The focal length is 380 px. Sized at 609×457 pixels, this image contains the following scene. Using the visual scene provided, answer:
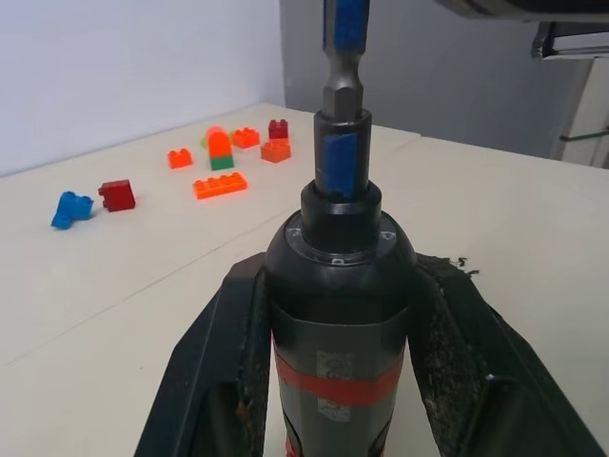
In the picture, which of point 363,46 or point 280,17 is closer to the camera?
point 363,46

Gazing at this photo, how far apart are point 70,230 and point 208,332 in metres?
0.398

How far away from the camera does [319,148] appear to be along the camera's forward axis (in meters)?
0.070

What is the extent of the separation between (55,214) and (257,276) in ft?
1.344

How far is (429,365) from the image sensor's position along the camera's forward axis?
75 mm

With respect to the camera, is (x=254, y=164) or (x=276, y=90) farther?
(x=276, y=90)

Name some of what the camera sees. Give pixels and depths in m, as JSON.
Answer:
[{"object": "electric screwdriver", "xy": [337, 313], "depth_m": 0.072}]

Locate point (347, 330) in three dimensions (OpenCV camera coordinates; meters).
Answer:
(0.008, 0.019, 0.074)

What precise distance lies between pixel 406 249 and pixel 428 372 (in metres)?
0.025

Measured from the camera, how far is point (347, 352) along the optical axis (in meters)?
0.077

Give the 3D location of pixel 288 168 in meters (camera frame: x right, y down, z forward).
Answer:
(-0.027, -0.086, 0.509)

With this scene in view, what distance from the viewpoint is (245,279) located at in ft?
0.252

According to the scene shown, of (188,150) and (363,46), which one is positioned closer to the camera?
(363,46)

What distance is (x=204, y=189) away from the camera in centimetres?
44.1

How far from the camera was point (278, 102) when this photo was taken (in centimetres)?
88.2

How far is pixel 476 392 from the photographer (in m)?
0.061

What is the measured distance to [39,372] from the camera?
0.233m

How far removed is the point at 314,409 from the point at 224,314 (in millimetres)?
36
